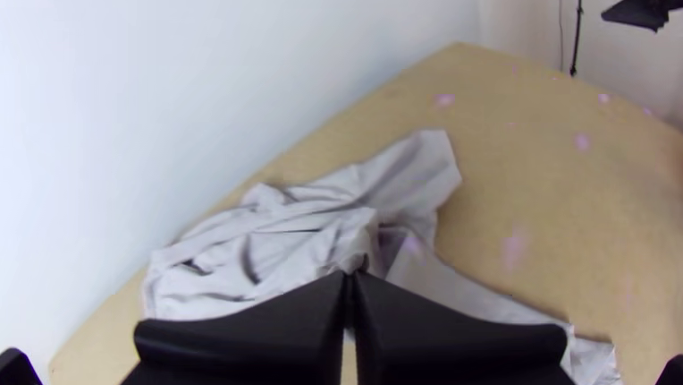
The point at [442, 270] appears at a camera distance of 30.3 centimeters.
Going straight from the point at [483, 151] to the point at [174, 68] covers 46.6 centimeters.
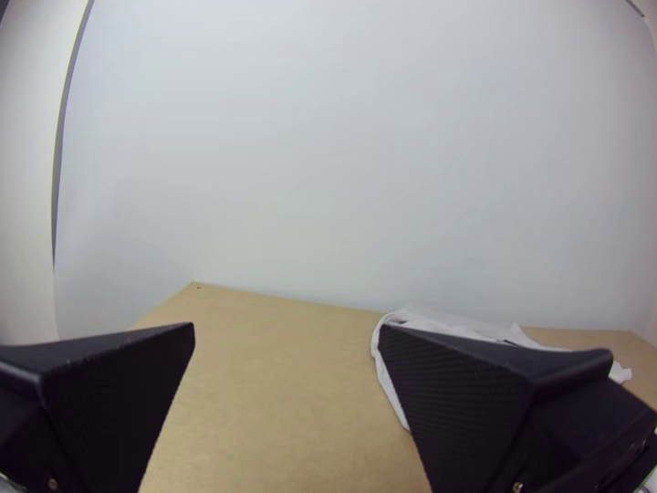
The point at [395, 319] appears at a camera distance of 50.4 centimeters.
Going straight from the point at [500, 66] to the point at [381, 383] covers 63.7 centimeters.
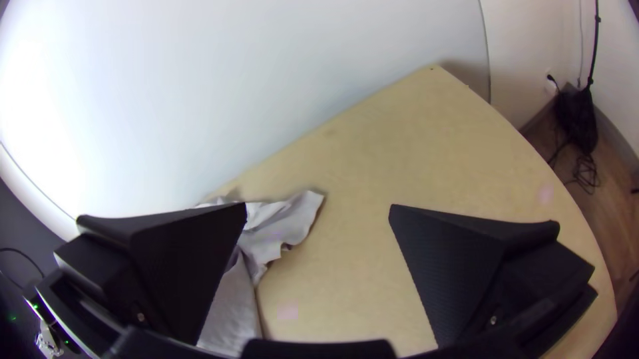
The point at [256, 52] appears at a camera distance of 44.3 centimeters.
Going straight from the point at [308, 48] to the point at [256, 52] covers 11.3 centimeters.
